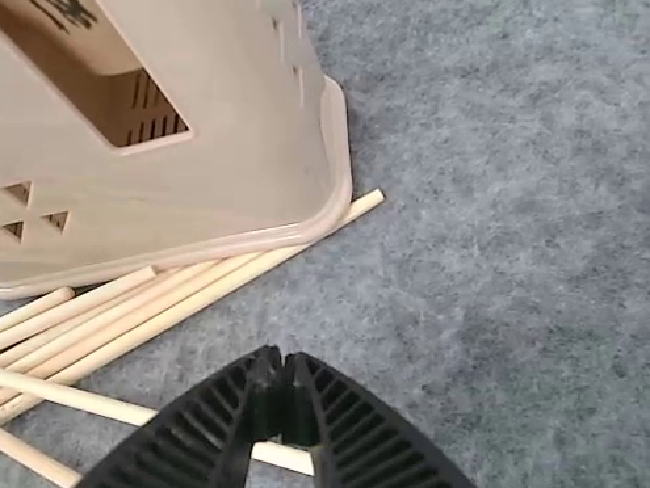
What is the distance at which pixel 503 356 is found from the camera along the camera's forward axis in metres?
0.163

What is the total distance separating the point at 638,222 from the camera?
6.67 inches

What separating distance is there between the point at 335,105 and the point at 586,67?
83mm

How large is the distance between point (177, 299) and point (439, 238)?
8.8 cm

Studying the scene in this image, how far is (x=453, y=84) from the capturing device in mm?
208

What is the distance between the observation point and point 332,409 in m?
0.110

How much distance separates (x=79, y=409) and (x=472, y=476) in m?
0.126

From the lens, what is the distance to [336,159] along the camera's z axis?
198 millimetres

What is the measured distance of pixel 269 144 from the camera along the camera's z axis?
0.148 m

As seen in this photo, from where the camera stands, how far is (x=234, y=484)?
0.097 m

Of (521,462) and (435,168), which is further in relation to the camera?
(435,168)

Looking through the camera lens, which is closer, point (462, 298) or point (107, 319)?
point (462, 298)

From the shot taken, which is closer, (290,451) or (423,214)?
(290,451)

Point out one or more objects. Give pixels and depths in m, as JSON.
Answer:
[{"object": "chopsticks", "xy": [95, 329], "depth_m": 0.201}]

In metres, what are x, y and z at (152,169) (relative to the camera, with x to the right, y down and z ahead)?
(-0.044, -0.019, 0.152)

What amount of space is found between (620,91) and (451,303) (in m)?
0.088

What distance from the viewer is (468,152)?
0.195 metres

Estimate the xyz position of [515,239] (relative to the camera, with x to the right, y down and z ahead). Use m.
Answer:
(0.057, -0.001, 0.177)
